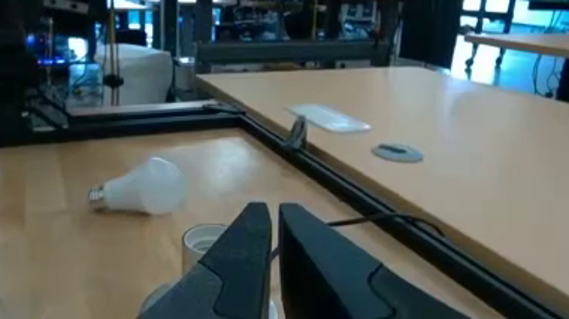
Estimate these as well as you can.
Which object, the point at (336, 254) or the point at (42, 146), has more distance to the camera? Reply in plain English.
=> The point at (42, 146) is the more distant one.
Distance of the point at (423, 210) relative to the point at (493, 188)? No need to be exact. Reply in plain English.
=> Roughly 5 inches.
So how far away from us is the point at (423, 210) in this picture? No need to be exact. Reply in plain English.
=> It's roughly 22 inches from the lens.
